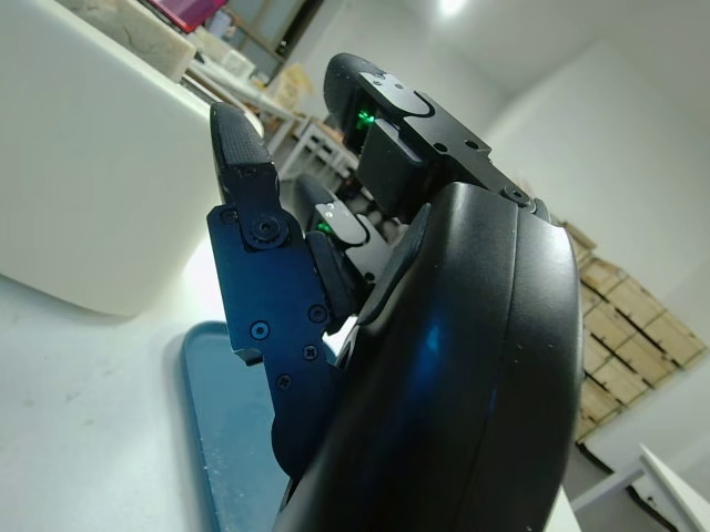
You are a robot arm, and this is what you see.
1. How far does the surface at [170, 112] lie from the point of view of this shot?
About 17.9cm.
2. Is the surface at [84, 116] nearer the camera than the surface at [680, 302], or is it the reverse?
The surface at [84, 116] sits closer.
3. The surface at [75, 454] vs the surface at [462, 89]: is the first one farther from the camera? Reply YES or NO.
NO
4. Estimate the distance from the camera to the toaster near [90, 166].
About 18.2cm from the camera.
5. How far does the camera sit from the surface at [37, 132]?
Close to 16.8cm.
